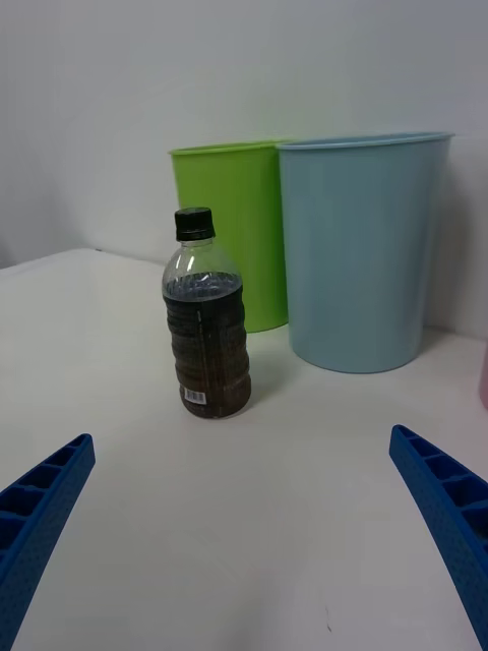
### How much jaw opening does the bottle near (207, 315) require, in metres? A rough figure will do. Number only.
0.06

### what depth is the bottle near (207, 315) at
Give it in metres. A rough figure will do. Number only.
0.32

